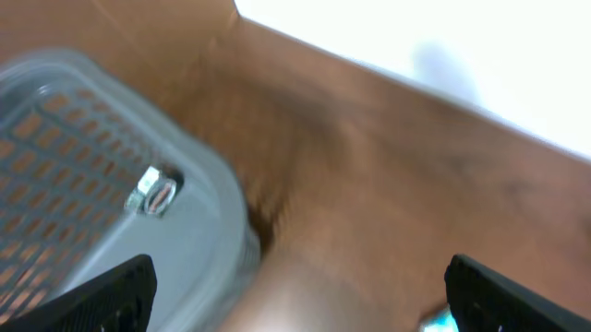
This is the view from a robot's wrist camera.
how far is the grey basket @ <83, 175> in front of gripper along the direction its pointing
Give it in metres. 0.266 m.
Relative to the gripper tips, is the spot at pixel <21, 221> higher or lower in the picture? Higher.
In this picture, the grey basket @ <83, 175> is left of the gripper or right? Left.
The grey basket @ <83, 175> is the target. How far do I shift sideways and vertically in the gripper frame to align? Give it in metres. Left: 0.275 m; down: 0.107 m.
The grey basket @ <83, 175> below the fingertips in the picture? No.
